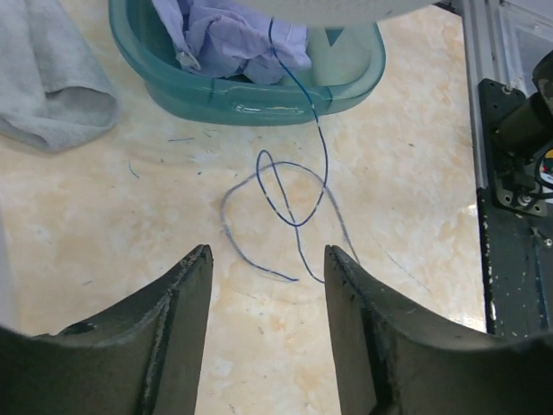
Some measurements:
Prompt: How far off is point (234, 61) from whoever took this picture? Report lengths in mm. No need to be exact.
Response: 366 millimeters

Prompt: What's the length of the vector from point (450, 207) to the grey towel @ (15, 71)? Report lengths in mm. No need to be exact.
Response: 439 millimeters

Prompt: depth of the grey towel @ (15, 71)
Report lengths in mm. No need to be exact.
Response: 313 millimeters

